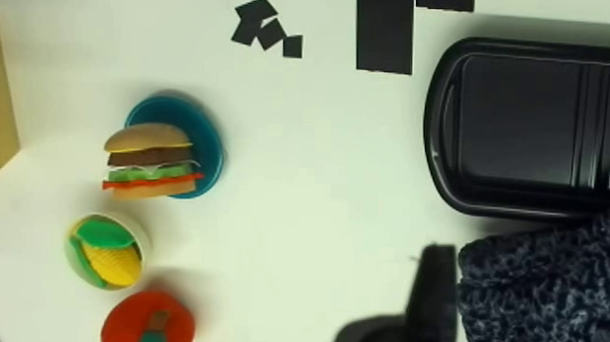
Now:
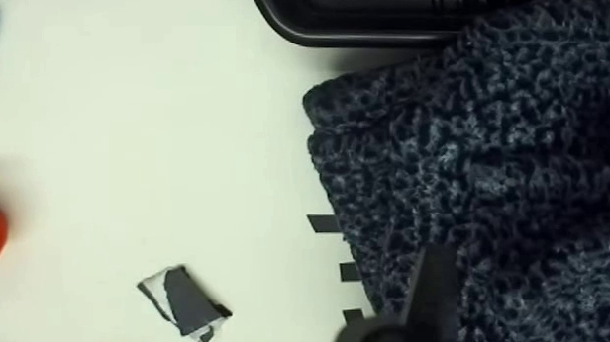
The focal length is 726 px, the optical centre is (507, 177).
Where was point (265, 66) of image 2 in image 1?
[427, 224]
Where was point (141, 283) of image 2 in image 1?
out of view
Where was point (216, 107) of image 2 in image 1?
[381, 249]
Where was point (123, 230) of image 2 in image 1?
[285, 340]
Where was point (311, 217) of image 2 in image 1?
out of view
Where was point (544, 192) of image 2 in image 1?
out of view
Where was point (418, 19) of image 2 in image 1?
[558, 200]
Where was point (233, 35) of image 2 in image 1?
[405, 195]
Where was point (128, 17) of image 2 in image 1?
[325, 175]
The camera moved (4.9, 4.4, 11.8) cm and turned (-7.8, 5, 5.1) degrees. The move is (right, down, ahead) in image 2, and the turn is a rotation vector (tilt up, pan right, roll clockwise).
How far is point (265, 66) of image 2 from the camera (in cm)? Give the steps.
Match in image 1: (427, 224)
Lens distortion: small
Without the rotation = (427, 224) rotated by (7.8, -5, -5.1) degrees = (362, 135)
Parallax in x = 362 − 265 = 97 px
Pixels from centre = 362 − 507 = -145 px
Depth = (focal length × move right − pixels from centre × move ahead) / parallax = (726 × 4.9 − (-145) × 11.8) / 97 = (3557.4 − (-1711)) / 97 = 5268.4 / 97 = 54.3 cm
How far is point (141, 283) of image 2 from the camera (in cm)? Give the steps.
Match in image 1: out of view, so can't triangulate
Estimated depth ≈ 65.9 cm
